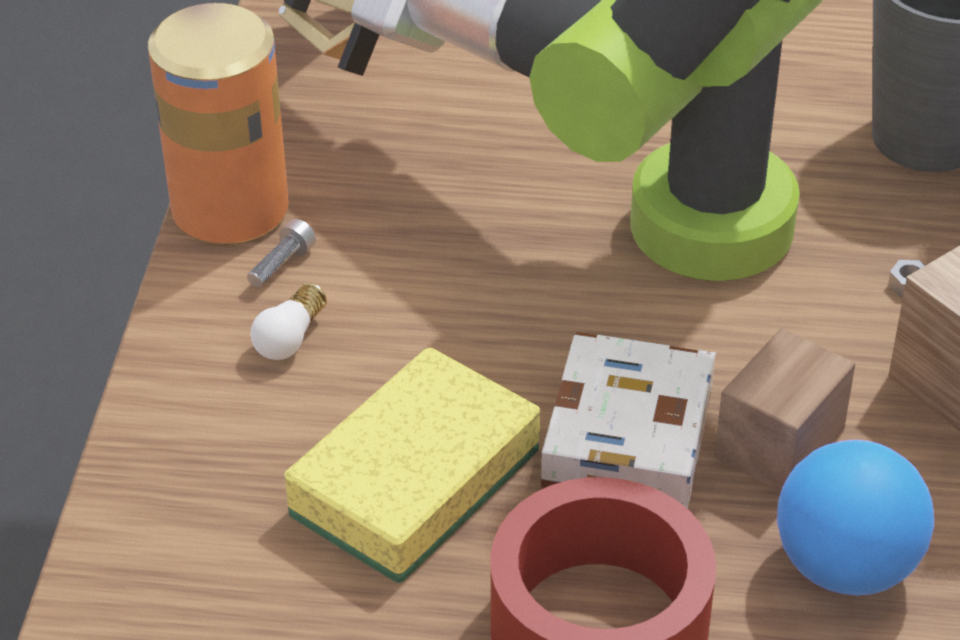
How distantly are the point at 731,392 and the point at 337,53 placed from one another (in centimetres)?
33.1

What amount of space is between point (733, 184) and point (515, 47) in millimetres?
139

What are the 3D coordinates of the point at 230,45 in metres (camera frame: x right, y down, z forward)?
(-0.131, -0.144, 1.085)

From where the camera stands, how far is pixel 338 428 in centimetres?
101.1

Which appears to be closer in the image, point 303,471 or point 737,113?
point 303,471

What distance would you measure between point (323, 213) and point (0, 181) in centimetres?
125.1

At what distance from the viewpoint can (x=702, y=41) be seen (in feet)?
3.319

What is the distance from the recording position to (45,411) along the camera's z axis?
2077 mm

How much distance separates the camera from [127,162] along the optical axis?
236.0cm

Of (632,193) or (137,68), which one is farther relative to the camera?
(137,68)

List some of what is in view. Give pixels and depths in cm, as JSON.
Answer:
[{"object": "box", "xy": [629, 414], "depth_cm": 102.2}, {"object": "ball", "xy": [855, 517], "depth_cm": 92.6}]

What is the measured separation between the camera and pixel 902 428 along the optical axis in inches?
41.40

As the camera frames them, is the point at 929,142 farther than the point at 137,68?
No

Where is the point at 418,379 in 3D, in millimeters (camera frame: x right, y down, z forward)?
(-31, 30, 1035)

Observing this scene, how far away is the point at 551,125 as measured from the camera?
1.061 metres

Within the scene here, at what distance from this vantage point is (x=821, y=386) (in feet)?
3.298

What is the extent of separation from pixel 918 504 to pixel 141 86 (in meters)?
1.680

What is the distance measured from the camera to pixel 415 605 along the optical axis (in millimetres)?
971
